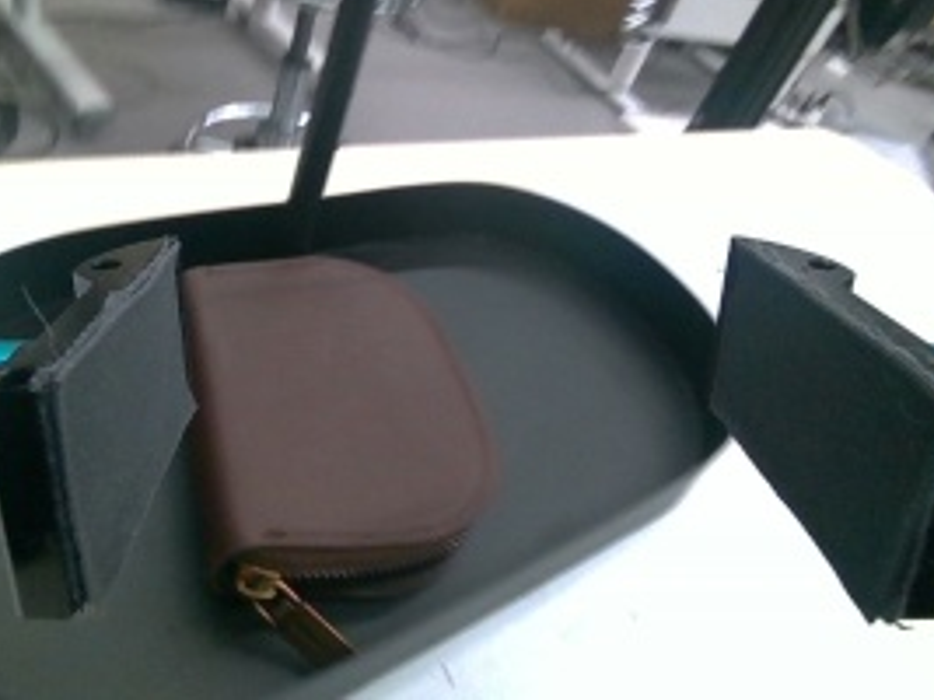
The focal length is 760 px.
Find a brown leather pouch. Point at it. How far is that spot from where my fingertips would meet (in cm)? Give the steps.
Where the fingertips would meet: pixel (454, 323), depth ≈ 11.2 cm
Brown leather pouch: pixel (344, 463), depth ≈ 20.4 cm
Ahead = object depth - fingertip depth = 20.4 - 11.2 = 9.2 cm
Right of the fingertips ≈ -2.1 cm
Down from the fingertips ≈ 4.3 cm
Total distance = √(ahead² + right² + down²) = √(9.2² + (-2.1)² + 4.3²) = 10.4 cm
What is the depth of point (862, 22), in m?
3.565
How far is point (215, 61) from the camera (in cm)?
168.5
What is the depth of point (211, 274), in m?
0.247
